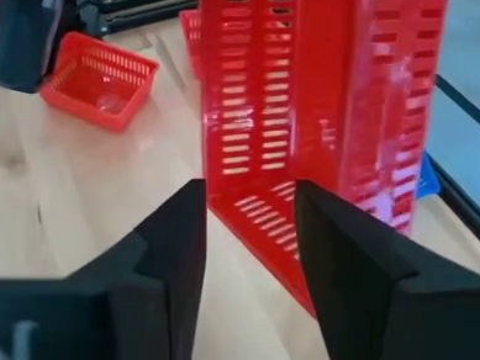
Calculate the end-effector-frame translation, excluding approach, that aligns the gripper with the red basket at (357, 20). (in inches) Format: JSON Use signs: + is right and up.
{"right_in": 1.8, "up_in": 1.7}
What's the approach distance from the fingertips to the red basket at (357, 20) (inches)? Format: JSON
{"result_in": 2.4}
